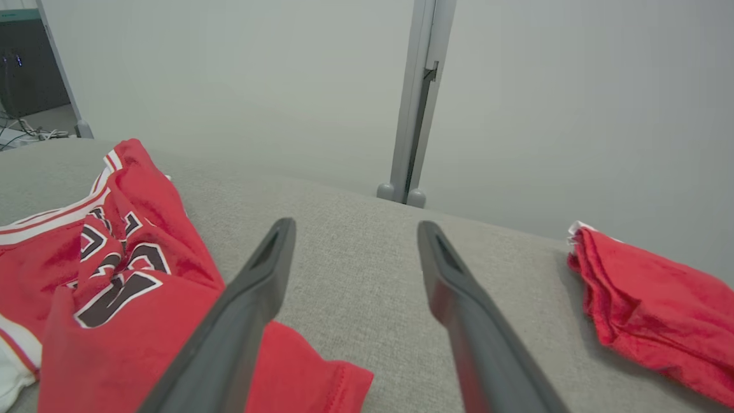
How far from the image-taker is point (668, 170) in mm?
511

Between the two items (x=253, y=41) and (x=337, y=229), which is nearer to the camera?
(x=337, y=229)

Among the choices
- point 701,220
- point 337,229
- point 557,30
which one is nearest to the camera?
point 337,229

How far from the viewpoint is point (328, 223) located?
0.33 metres

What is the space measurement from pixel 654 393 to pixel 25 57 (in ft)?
7.62

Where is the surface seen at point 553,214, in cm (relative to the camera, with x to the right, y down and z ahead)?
(36.3, 1.6, 60.4)

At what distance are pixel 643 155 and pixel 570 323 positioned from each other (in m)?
0.44

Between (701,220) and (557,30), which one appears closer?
(557,30)

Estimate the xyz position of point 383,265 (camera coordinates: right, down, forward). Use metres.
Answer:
(0.015, 0.054, 0.281)

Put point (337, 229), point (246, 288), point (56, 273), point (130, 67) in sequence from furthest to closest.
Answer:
point (130, 67) > point (337, 229) > point (56, 273) > point (246, 288)

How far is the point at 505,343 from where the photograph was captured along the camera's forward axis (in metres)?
0.07

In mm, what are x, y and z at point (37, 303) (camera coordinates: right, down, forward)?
(-227, 67, 196)

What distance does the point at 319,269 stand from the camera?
26.8 centimetres

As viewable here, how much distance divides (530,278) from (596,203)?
39.5 centimetres

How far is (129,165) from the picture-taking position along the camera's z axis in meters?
0.31

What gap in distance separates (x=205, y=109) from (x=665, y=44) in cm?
87.9

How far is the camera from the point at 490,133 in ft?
1.88

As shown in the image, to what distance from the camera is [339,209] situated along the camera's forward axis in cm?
36.8

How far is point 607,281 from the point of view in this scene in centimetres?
24.1

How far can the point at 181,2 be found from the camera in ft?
2.07

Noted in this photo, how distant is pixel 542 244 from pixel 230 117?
0.69 metres

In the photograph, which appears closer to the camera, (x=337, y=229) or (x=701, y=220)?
(x=337, y=229)

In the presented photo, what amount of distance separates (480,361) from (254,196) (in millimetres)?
349
